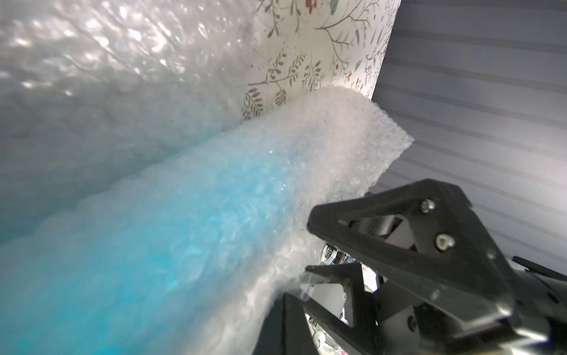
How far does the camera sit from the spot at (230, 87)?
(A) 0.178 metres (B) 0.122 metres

B

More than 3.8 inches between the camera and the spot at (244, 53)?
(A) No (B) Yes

B

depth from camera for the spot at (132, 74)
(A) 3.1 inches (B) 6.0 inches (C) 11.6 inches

A

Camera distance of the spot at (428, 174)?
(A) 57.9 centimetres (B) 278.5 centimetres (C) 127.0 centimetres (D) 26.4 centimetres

A

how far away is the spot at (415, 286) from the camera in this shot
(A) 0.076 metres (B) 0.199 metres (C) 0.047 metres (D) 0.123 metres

A

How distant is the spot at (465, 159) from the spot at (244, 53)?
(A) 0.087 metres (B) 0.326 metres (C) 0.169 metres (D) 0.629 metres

D

